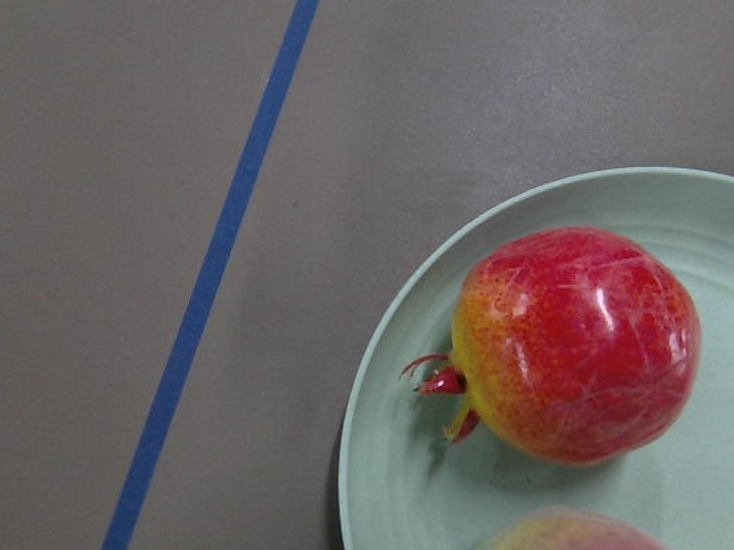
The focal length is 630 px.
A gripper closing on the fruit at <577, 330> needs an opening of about 3.0 inches.
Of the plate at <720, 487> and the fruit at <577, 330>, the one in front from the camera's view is the fruit.
